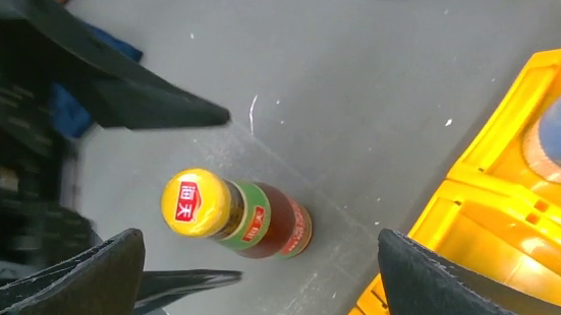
Q1. Are you pointing at the yellow-capped bottle seen at (248, 216) closely enough that the miss is under 2cm? Format: JSON
A1. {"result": false}

Q2. lateral delta fingertips to the blue cloth seen at (70, 119)
Use cm. Format: JSON Positive means right.
A2. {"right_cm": -21.2}

Q3. Tell me the distance from the viewpoint to the blue cloth seen at (70, 119). Use cm. Format: JSON
A3. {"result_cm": 43.0}

